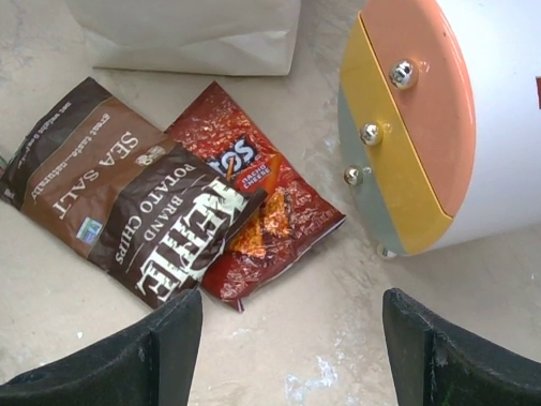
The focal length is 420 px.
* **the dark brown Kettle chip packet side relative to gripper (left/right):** Left
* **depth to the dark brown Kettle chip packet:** 0.437 meters
